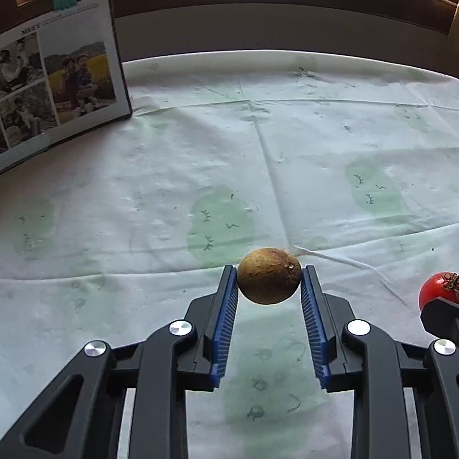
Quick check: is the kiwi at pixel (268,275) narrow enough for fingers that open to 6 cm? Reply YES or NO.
YES.
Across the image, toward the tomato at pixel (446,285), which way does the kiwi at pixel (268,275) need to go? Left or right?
Right.
